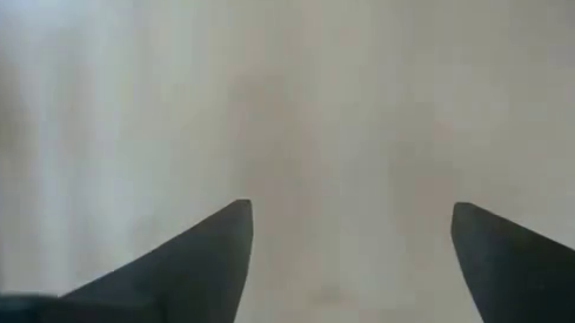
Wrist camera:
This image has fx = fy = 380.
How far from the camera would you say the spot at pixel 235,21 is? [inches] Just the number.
8.5

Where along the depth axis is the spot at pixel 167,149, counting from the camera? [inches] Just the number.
9.1

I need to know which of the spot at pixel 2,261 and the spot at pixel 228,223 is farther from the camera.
spot at pixel 2,261

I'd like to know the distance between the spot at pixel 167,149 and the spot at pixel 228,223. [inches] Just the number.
6.1

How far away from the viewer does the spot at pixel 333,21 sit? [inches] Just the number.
7.9

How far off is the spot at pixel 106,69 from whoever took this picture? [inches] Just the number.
9.6

